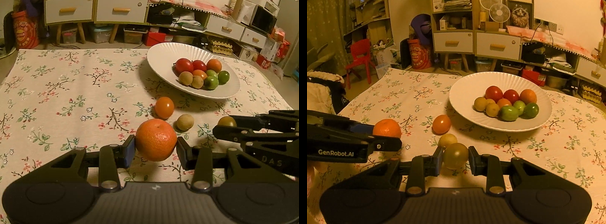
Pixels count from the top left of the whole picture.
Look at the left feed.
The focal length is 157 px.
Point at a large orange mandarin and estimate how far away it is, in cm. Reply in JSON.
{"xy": [156, 139], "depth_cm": 13.1}
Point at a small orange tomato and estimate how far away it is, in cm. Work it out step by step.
Pixel: (164, 106)
Endpoints: (155, 103), (173, 112)
Size in the image = √((173 − 155)² + (112 − 103)²) = 20 px
Physical size ≈ 3.0 cm
Depth = focal length × physical size / size in the image = 157 × 3.0 / 20 = 23.6 cm
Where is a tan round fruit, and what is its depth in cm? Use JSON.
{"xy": [185, 122], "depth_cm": 22.4}
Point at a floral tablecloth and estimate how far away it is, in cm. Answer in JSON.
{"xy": [66, 86], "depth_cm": 24.6}
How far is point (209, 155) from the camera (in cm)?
8.6
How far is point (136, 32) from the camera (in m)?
1.106
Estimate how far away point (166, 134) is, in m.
0.135
